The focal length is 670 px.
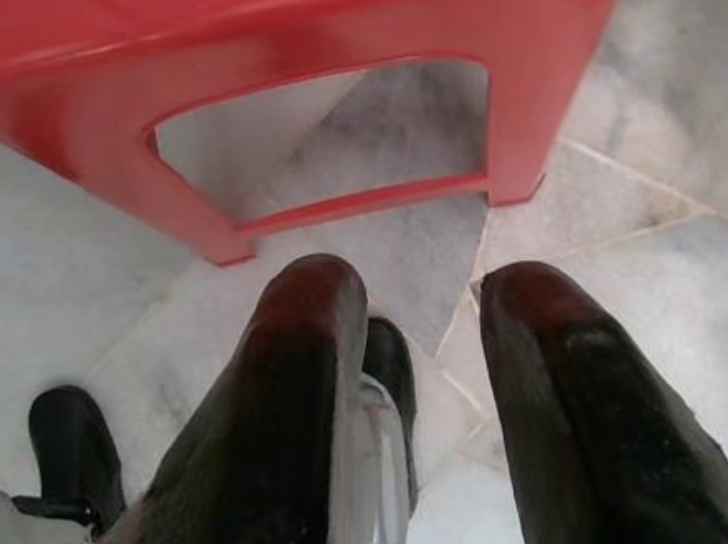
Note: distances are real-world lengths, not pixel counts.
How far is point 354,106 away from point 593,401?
60.6cm

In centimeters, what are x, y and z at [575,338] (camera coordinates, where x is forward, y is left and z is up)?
(7.0, -2.3, -0.7)

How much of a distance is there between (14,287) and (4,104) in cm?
51.3

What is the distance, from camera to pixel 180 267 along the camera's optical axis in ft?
2.186

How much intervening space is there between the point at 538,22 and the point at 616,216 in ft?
1.392

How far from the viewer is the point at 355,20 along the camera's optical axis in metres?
0.213

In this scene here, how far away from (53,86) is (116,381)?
0.502 m

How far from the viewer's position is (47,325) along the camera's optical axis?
0.683 meters

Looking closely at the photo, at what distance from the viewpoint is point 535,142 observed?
398mm

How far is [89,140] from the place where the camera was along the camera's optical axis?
277 millimetres

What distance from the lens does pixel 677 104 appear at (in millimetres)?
614

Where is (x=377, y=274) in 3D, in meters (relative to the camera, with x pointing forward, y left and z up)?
(0.645, -0.013, -0.002)

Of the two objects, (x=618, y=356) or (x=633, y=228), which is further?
(x=633, y=228)

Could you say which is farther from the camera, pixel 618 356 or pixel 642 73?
pixel 642 73

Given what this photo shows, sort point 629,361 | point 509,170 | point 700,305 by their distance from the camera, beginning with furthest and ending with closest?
point 700,305 > point 509,170 > point 629,361

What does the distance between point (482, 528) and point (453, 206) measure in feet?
1.007

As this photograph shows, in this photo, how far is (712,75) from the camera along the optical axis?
24.03 inches

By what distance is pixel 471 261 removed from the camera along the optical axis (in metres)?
0.636

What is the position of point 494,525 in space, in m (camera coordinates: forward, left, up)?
(0.638, -0.124, -0.240)

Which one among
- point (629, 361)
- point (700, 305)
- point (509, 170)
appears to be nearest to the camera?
point (629, 361)

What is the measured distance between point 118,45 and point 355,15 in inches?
3.00

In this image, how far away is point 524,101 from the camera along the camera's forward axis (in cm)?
32.7
